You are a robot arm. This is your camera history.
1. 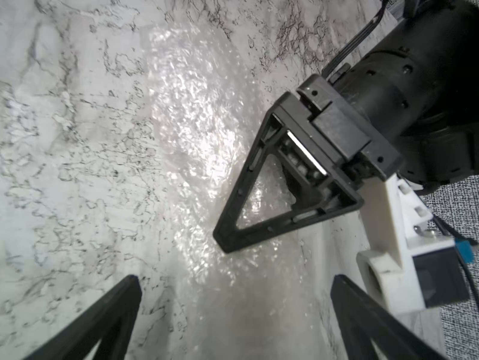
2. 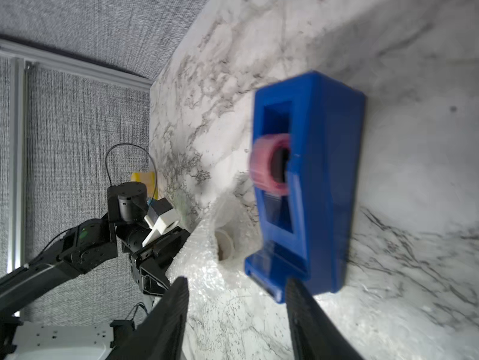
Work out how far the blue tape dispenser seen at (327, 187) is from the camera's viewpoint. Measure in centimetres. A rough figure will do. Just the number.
14
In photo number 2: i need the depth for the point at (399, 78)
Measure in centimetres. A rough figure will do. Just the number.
14
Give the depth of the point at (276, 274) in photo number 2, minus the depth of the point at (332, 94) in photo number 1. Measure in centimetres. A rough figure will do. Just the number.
3
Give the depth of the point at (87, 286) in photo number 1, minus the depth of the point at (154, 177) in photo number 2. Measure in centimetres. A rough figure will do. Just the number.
-56
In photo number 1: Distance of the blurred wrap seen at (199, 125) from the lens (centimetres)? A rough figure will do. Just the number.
19
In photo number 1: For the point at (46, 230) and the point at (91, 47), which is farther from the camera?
point at (91, 47)
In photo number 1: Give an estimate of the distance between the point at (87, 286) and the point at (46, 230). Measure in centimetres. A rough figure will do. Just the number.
4
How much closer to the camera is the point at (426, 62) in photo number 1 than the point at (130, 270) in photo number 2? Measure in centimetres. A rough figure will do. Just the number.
69
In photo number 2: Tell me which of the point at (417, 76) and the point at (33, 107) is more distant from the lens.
point at (33, 107)
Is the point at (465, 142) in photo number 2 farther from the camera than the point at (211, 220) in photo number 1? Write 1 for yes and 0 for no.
0
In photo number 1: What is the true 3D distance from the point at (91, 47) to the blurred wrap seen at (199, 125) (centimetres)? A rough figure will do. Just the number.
10
